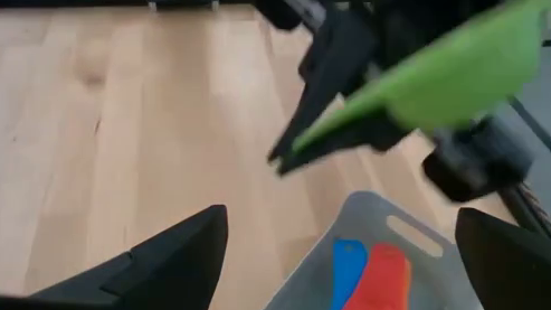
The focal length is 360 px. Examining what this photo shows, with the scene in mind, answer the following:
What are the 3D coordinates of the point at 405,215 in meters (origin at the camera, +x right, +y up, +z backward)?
(0.120, -0.056, -0.325)

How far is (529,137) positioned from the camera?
173.3 centimetres

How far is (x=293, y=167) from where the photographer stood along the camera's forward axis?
170mm

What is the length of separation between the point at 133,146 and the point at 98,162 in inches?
1.68

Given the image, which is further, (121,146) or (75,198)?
(121,146)

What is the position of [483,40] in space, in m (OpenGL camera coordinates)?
(0.062, 0.034, -0.102)

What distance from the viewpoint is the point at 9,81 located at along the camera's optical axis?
0.518 m

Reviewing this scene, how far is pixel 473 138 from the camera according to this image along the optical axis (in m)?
0.186

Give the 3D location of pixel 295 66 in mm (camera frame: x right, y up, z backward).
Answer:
(33, 140, -576)

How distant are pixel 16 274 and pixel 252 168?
0.251 meters

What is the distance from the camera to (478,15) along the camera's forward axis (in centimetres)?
16.6

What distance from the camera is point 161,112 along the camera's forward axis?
497mm

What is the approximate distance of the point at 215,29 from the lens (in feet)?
2.047

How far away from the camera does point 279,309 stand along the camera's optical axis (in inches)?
12.73

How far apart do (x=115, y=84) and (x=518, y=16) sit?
1.701 ft

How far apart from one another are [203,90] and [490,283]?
48.7 cm

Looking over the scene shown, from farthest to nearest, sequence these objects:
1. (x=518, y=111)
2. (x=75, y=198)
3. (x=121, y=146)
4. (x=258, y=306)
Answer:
(x=518, y=111), (x=121, y=146), (x=75, y=198), (x=258, y=306)

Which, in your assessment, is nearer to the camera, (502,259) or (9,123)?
(502,259)

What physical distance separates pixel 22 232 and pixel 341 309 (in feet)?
1.065

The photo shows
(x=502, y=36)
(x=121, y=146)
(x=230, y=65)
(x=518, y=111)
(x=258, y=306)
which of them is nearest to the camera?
(x=502, y=36)

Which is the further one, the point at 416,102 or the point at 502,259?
the point at 416,102

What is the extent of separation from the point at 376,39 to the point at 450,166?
9.0 cm

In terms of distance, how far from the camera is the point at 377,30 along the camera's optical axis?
186mm
